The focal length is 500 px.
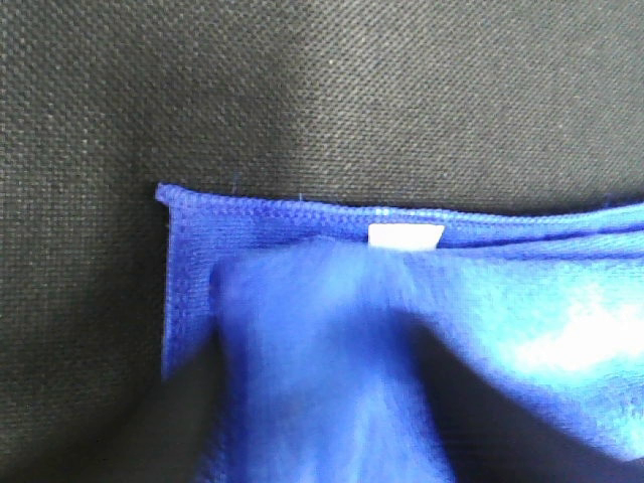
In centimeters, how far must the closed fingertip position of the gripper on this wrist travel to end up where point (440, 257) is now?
4.6

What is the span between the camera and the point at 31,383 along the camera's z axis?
4.84 inches

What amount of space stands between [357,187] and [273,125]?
0.031 m

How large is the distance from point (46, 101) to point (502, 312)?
13.1cm

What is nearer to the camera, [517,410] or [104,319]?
[517,410]

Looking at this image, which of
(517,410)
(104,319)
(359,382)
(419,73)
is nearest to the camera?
(517,410)

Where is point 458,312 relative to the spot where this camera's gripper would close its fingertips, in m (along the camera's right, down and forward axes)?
(0.038, -0.006, 0.017)

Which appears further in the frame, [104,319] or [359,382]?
[104,319]

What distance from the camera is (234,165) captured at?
0.442 ft

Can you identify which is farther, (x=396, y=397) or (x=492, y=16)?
(x=492, y=16)

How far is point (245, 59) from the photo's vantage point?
13.3 cm

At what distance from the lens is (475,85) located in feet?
0.521

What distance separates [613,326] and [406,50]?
0.351 feet

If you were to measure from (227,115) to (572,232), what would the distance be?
12.1 centimetres

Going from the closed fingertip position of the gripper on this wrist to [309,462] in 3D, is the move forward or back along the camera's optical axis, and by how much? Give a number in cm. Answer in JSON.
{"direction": "back", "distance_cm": 2.3}

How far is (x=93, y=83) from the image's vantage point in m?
0.121

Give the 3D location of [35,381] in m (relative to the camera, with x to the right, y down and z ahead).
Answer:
(-0.070, 0.040, 0.123)

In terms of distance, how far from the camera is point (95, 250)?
125 millimetres

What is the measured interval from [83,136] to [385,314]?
8.4 cm

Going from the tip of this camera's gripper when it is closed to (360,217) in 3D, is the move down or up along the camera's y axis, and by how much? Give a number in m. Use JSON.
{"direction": "up", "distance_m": 0.032}

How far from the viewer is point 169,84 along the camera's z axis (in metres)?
0.127

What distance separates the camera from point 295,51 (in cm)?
13.8

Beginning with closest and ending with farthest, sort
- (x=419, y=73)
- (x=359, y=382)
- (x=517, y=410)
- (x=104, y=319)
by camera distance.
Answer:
(x=517, y=410) → (x=359, y=382) → (x=104, y=319) → (x=419, y=73)

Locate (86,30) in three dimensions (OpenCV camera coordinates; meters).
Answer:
(-0.056, -0.045, 0.119)

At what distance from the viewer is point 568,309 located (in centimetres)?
15.2

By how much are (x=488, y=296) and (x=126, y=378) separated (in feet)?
0.332

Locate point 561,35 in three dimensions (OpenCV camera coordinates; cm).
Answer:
(8.1, -6.2, 16.9)
